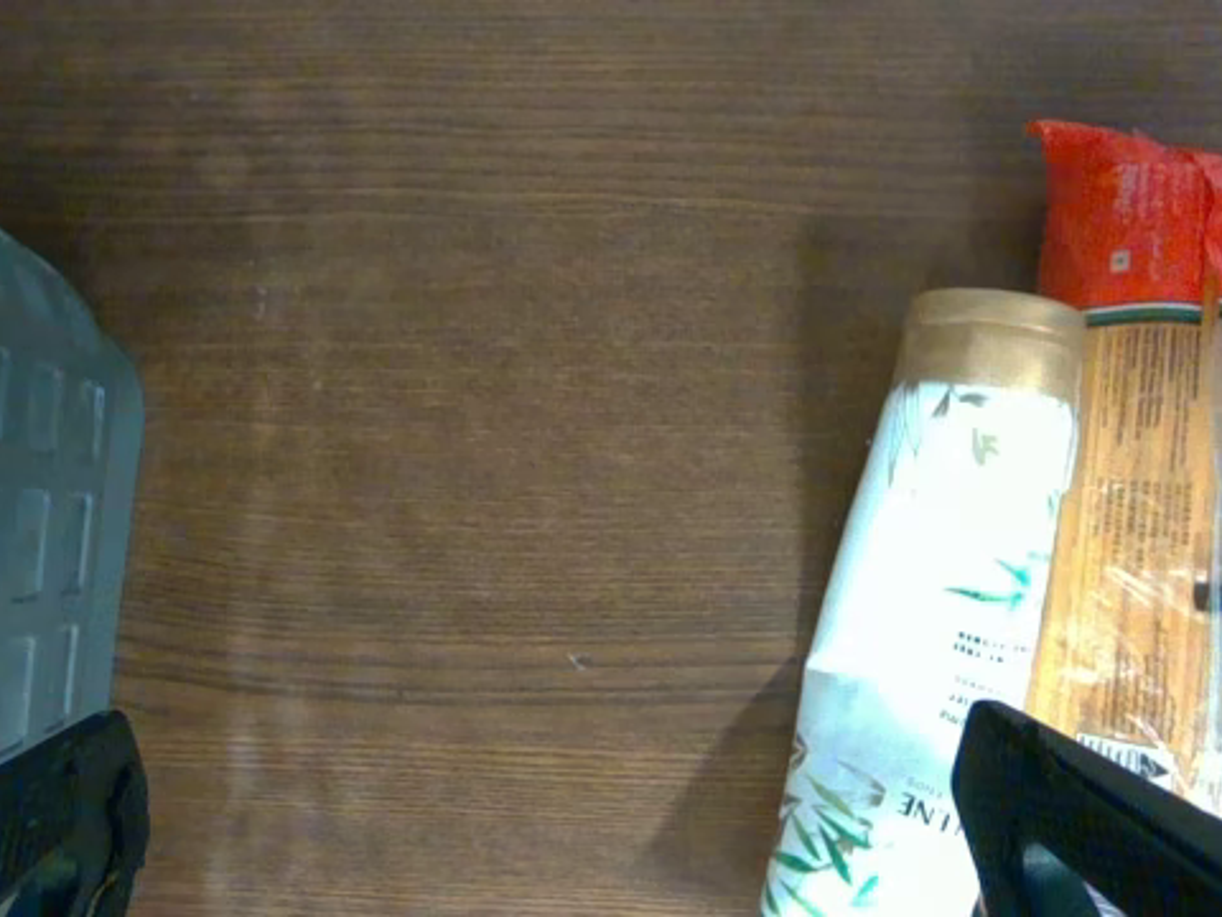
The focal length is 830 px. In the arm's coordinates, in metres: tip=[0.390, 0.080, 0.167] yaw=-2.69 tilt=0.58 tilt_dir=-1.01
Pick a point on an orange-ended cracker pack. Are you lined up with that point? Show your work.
Orange-ended cracker pack: at (1190, 233)
Going straight down, the gripper lands at: (587, 627)
Offset right in the picture ≈ 0.171 m
Offset up in the picture ≈ 0.115 m
Picture right, in the arm's axes = (cos(yaw), sin(yaw)) = (cos(-2.69), sin(-2.69)) = (-0.900, -0.436)
Picture up, in the arm's axes = (-sin(yaw), cos(yaw)) = (0.436, -0.900)
Move = offset right · picture right + offset up · picture up = 0.171 · (-0.900, -0.436) + 0.115 · (0.436, -0.900) = (-0.104, -0.178) m
Goal = tip + move = (0.390, 0.080) + (-0.104, -0.178) = (0.286, -0.098) m
Length of the move = √((-0.104)² + (-0.178)²) = 0.206 m
Lined up (within 0.02 m)? 0.206 ≥ 0.02, so no
